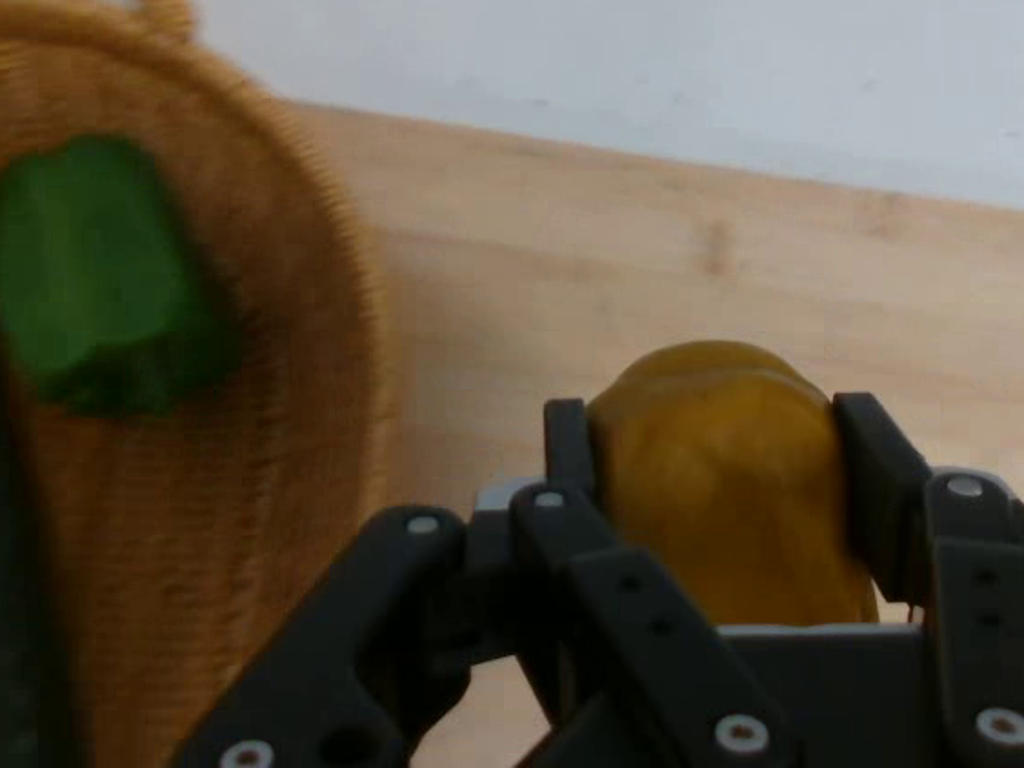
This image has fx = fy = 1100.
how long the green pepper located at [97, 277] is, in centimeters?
~9.3 cm
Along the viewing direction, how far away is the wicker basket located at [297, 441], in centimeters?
~37.7 cm
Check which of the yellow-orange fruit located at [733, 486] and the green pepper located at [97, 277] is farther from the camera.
The green pepper
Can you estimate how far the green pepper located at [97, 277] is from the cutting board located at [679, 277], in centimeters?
~19.3 cm
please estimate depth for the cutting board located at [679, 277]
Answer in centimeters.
~39.3 cm
